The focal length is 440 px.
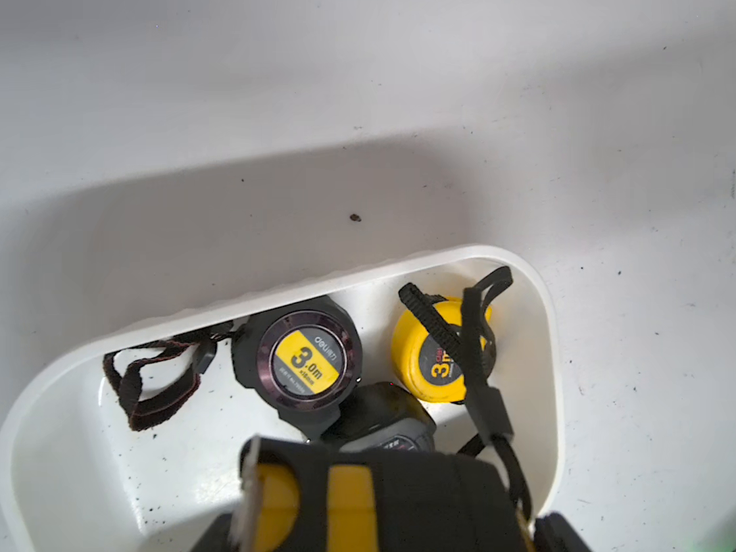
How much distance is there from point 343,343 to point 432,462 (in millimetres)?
138

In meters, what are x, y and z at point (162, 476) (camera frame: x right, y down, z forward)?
(-0.110, 0.102, 0.245)

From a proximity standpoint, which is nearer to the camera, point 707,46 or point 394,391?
point 394,391

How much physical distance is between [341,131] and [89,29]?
0.394 ft

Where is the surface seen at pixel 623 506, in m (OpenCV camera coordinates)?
(0.213, 0.179, 0.355)

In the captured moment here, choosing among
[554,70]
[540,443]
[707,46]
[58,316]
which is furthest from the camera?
[707,46]

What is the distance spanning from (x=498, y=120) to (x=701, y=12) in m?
0.173

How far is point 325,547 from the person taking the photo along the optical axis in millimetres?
70

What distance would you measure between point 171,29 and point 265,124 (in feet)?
0.183

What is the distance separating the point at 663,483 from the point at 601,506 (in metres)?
0.067

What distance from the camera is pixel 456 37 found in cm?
25.1

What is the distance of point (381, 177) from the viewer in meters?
0.253

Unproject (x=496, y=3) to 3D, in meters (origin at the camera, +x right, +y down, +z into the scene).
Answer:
(0.075, -0.148, 0.254)

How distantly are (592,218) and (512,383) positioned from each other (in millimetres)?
123

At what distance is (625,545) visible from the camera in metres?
0.364

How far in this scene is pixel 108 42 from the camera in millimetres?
209

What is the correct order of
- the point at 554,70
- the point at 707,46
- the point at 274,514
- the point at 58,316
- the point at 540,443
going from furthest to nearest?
the point at 707,46, the point at 554,70, the point at 540,443, the point at 58,316, the point at 274,514

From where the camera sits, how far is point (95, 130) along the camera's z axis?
21.4 cm

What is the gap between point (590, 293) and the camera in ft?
1.010

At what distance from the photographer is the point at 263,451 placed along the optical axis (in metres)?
0.081

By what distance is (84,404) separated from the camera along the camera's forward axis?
225 millimetres

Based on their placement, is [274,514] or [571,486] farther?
[571,486]

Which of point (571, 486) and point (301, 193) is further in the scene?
point (571, 486)
